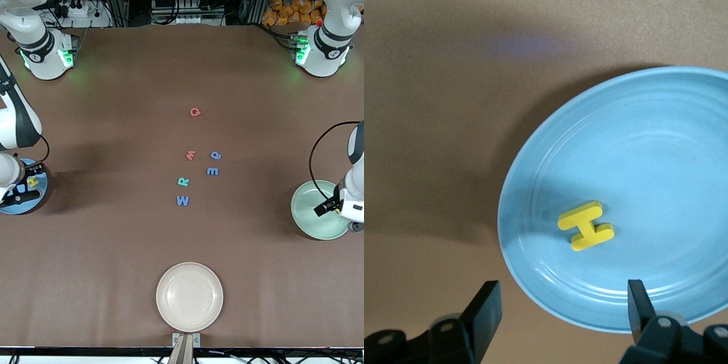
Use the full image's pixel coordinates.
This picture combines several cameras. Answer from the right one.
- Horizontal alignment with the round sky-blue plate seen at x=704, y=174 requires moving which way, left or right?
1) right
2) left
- 1)
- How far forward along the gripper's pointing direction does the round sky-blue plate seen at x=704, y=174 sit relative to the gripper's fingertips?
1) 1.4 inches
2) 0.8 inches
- 1)
